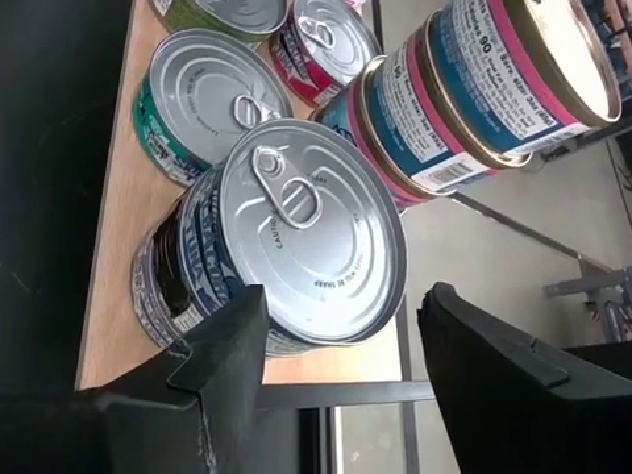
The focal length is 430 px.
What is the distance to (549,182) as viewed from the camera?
3270mm

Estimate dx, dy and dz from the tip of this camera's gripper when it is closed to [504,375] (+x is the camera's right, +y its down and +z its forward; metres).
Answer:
(0.021, 0.005, -0.040)

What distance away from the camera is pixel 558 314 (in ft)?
8.728

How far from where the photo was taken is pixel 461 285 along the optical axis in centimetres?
210.9

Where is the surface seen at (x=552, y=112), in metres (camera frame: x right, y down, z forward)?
(0.092, -0.048, 0.166)

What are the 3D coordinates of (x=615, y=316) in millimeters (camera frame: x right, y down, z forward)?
(1787, 476, 2555)

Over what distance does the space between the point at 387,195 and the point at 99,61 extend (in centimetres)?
33.0

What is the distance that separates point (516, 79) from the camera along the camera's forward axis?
6.41 inches

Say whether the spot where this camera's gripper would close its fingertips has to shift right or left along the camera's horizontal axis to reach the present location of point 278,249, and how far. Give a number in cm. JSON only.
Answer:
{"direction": "left", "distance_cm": 2.2}

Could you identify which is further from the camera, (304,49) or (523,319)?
(523,319)

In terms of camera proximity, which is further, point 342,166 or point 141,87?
point 141,87

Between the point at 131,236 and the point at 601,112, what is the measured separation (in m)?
0.213

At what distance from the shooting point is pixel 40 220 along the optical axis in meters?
0.312

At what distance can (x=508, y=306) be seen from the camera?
2.328 m

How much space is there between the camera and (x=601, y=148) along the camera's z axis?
445.4 cm

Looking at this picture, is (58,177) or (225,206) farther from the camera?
(58,177)

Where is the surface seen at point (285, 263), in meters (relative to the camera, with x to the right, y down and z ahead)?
(-0.010, 0.009, 0.141)

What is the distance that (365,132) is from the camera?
0.215 metres

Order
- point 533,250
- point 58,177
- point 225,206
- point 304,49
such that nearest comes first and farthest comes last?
point 225,206, point 304,49, point 58,177, point 533,250

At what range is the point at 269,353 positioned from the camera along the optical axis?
156 mm

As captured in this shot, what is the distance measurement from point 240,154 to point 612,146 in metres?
5.762

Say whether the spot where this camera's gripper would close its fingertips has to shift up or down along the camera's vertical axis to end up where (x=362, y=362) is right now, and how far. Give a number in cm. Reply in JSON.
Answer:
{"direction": "down", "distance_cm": 5.2}

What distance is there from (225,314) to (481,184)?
2.690 meters

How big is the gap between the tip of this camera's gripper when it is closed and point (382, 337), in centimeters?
15.8

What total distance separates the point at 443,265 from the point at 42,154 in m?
1.935

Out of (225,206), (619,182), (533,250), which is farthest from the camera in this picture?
(619,182)

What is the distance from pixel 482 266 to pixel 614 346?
0.705 meters
